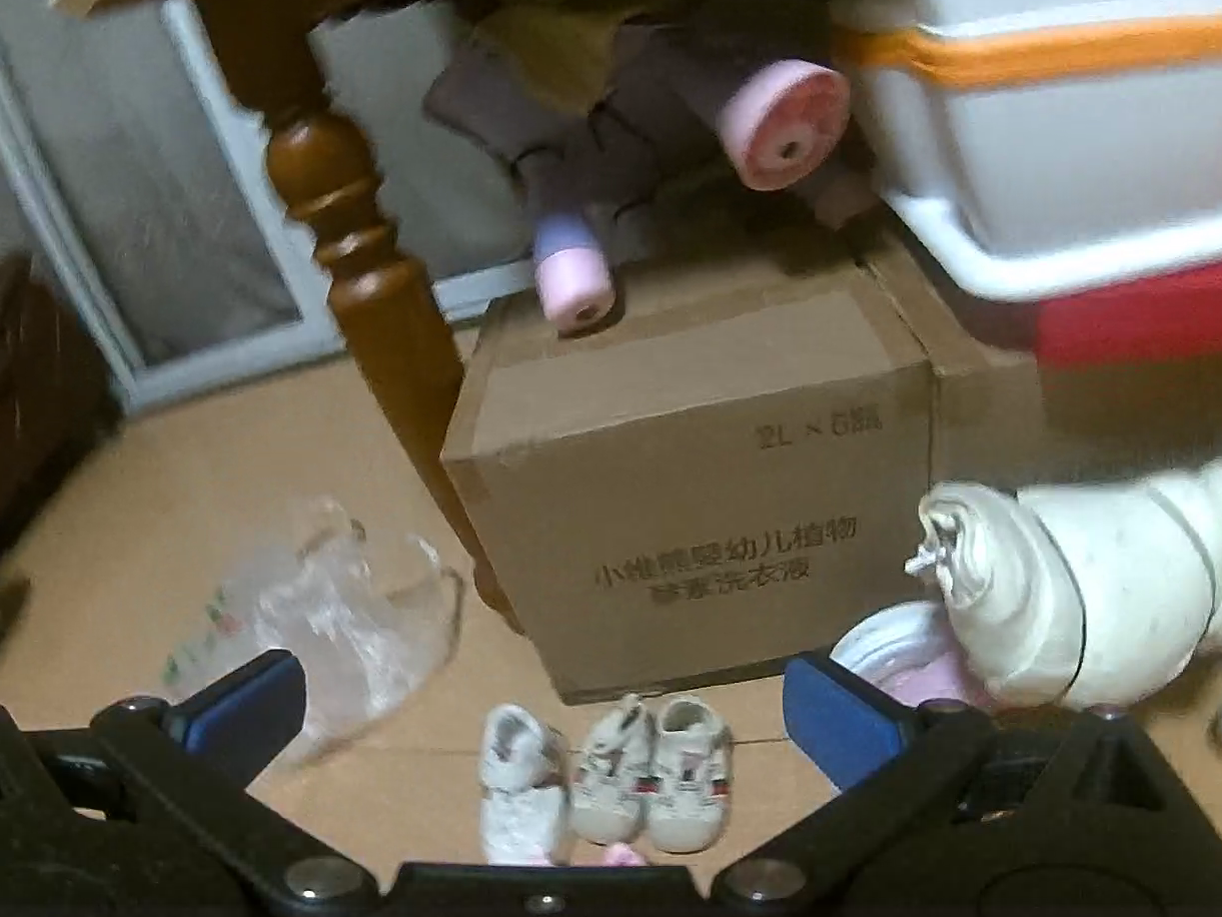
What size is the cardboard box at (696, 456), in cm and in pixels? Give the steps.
Real size ~ 38.9 cm
Endpoints: (648, 267), (751, 673)
Size in the image = sqrt((751 - 648)**2 + (673 - 267)**2) = 419 px
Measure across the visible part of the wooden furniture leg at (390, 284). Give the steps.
Real size ~ 8.2 cm
Endpoints: (332, 312), (425, 269)
Size in the image = sqrt((425 - 332)**2 + (312 - 269)**2) = 102 px
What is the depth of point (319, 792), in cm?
70.7
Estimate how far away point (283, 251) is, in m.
1.503
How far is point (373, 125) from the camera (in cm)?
137.7
